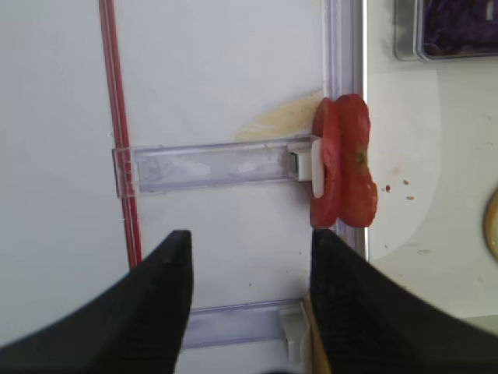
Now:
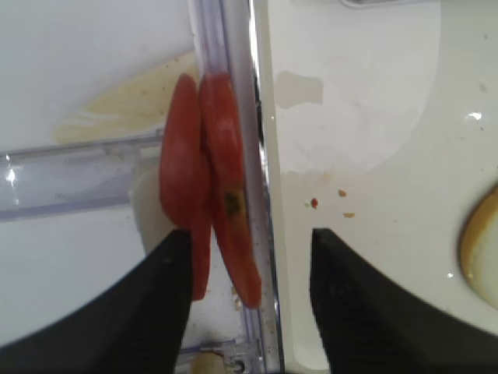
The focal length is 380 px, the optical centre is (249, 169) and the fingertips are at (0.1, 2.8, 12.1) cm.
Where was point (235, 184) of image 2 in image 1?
[364, 147]
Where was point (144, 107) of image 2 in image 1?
[289, 121]
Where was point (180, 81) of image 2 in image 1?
[326, 100]
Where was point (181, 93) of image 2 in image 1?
[329, 104]
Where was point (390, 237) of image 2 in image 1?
[438, 215]
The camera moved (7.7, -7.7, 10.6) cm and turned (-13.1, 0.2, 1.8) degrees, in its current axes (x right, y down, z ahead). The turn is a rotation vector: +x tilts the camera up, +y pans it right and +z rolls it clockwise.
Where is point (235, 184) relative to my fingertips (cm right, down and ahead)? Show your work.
Match in image 1: (364, 147)
Lens distortion: small
With the camera's turn undone = (364, 147) rotated by (13.1, -0.2, -1.8) degrees = (365, 53)
Shift in y = 53 - 184 = -131 px
Pixels from centre = 53 - 169 = -116 px
Depth = (focal length * move down - pixels from centre * move ahead) / shift = (380 * (-7.7) - (-116) * 10.6) / (-131) = (-2926 - (-1229.6)) / (-131) = -1696.4 / (-131) = 12.9 cm
Right of the camera = (x - centre x) * depth / focal length = (235 - 249) * 12.9 / 380 = -0.5 cm
Down from the camera = (y - centre y) * depth / focal length = (184 - 169) * 12.9 / 380 = 0.5 cm
From the fingertips = (right, down, depth) - fingertips = (-0.5, 0.5, 12.9) - (0.1, 2.8, 12.1) = (-0.6, -2.3, 0.8) cm
Would closing now pinch that exact spot? no
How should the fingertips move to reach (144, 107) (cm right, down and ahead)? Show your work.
Match in image 1: (289, 121)
Lens distortion: small
With the camera's turn undone = (289, 121) rotated by (13.1, -0.2, -1.8) degrees = (287, 27)
Shift in x = 287 - 144 = 143 px
Pixels from centre = 287 - 249 = 38 px
Depth = (focal length * move right - pixels from centre * move ahead) / shift = (380 * 7.7 - 38 * 10.6) / 143 = (2926 - 402.8) / 143 = 2523.2 / 143 = 17.6 cm
Right of the camera = (x - centre x) * depth / focal length = (144 - 249) * 17.6 / 380 = -4.9 cm
Down from the camera = (y - centre y) * depth / focal length = (107 - 169) * 17.6 / 380 = -2.9 cm
From the fingertips = (right, down, depth) - fingertips = (-4.9, -2.9, 17.6) - (0.1, 2.8, 12.1) = (-5.0, -5.7, 5.5) cm
Would closing now pinch that exact spot? no
